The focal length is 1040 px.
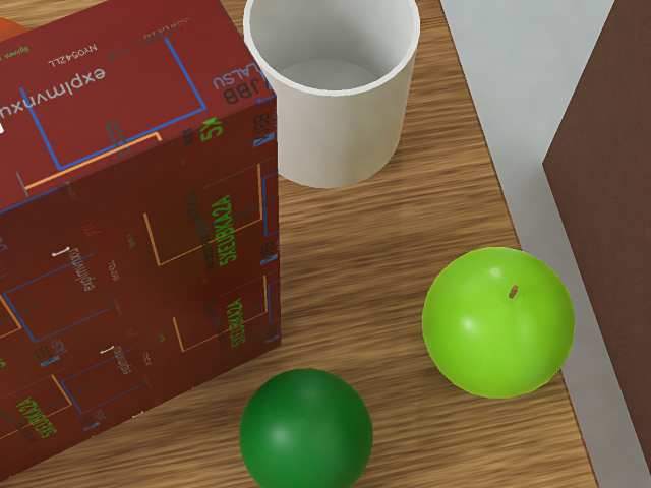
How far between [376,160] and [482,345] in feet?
0.449

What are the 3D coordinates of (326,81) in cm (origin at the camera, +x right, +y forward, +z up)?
(0.0, 60.1, 9.4)

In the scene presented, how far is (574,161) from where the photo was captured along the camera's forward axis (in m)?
1.362

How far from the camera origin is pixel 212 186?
355 mm

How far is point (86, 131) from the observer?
31.6 cm

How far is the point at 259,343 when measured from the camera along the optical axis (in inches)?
20.30

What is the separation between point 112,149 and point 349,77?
30.7cm

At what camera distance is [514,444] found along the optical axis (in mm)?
518

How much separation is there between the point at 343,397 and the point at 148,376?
91 mm

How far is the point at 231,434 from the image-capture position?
0.515 m

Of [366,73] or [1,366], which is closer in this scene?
[1,366]

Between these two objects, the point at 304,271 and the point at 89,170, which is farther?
the point at 304,271

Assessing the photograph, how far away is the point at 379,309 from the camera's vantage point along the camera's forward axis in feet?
1.792

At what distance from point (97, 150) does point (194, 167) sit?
0.036 metres

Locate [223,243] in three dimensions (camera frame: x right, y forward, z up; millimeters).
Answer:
(-39, 397, 0)

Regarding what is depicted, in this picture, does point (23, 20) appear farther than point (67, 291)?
Yes

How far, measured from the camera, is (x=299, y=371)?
479 mm
